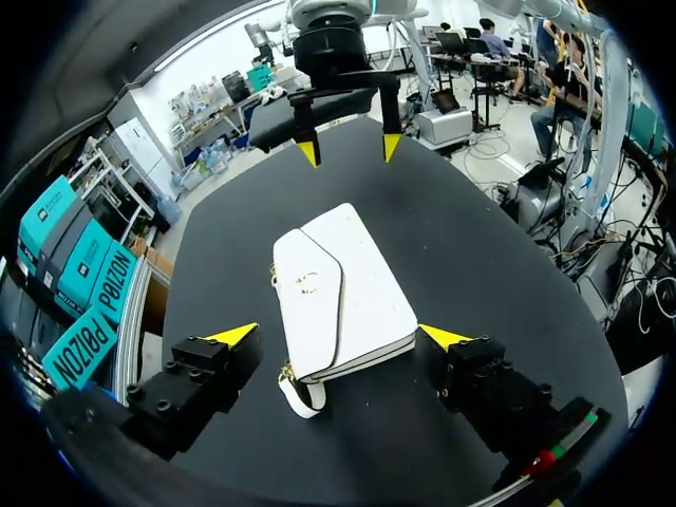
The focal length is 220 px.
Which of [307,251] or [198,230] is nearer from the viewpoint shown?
[307,251]

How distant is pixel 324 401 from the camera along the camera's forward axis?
0.22 meters

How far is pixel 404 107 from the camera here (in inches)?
65.26

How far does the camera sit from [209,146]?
325.5 centimetres

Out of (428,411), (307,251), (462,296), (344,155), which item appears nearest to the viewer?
(428,411)

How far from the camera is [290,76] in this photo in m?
3.13

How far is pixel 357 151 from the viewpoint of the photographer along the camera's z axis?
1.688ft

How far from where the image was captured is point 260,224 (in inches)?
18.18

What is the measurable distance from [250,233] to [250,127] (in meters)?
1.03

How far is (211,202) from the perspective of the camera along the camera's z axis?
25.56 inches

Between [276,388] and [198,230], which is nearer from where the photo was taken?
[276,388]

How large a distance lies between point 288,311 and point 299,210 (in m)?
0.24

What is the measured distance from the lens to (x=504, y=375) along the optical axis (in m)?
0.05

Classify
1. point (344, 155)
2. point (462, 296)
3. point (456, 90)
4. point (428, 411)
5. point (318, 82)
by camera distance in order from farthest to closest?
point (456, 90) > point (344, 155) > point (462, 296) > point (318, 82) > point (428, 411)

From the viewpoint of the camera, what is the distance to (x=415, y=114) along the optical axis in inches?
59.34

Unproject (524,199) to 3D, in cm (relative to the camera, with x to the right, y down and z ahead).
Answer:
(84.8, -24.0, 73.1)

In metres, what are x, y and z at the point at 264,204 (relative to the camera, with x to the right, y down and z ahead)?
(-0.173, -0.113, 0.505)

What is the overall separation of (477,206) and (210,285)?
0.52 meters

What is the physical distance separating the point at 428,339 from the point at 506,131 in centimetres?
255.5

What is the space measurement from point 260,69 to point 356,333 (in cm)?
456.3

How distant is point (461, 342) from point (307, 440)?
0.758 feet

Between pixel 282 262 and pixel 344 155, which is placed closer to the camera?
pixel 282 262

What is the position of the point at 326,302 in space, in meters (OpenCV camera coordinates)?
(-0.011, 0.054, 0.237)
